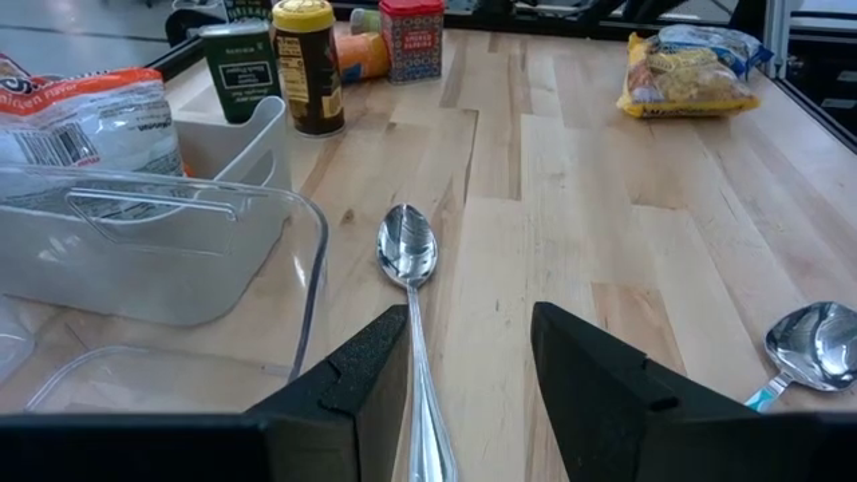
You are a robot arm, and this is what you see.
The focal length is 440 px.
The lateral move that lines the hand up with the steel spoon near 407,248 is 3 cm left.
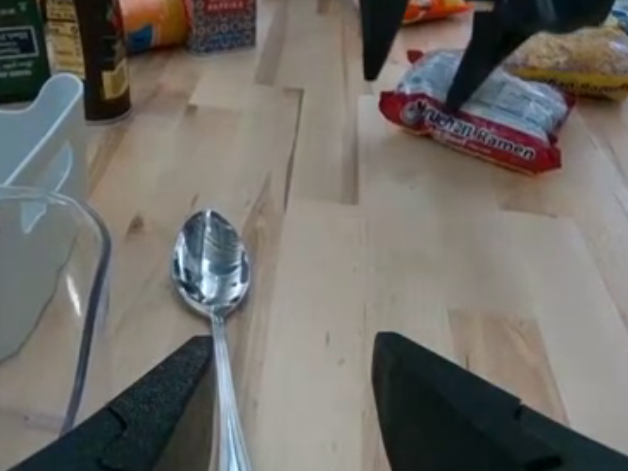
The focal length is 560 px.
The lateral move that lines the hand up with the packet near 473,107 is 14 cm right.
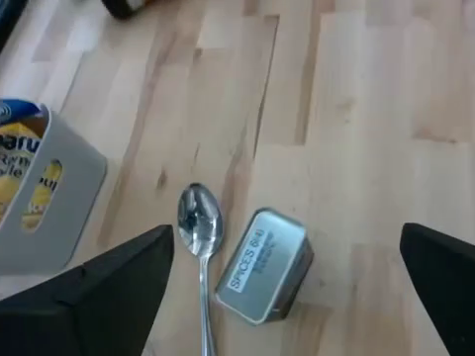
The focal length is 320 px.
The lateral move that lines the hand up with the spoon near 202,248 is 6 cm left.
